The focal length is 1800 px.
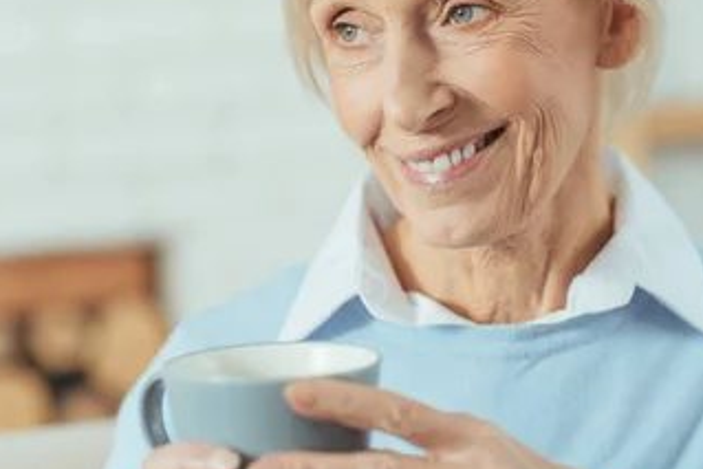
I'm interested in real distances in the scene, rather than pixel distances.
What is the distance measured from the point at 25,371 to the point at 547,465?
8.14ft

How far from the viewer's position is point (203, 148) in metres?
3.32

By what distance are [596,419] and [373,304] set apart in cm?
19

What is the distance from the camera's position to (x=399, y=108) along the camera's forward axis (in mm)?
1235

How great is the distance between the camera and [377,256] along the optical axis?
1404 mm

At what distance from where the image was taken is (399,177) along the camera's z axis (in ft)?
4.23

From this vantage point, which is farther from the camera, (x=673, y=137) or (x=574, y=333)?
(x=673, y=137)

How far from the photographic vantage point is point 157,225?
3314 millimetres

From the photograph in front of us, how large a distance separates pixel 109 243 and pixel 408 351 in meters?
2.02

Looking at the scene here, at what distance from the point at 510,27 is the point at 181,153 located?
2086 mm

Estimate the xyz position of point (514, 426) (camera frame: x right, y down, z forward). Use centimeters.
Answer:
(12, 14, 132)

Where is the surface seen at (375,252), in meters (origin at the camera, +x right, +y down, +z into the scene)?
(0.02, 0.01, 1.41)

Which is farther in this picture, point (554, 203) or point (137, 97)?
point (137, 97)

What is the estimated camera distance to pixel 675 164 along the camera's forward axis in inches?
144

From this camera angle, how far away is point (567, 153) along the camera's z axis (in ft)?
4.32

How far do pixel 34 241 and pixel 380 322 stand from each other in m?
1.98

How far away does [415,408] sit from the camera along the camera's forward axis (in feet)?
3.02

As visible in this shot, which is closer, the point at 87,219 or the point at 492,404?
the point at 492,404

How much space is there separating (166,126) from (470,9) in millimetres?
2085

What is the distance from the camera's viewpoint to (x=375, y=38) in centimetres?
128

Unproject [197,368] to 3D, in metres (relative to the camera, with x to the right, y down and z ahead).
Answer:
(-0.08, 0.07, 0.97)
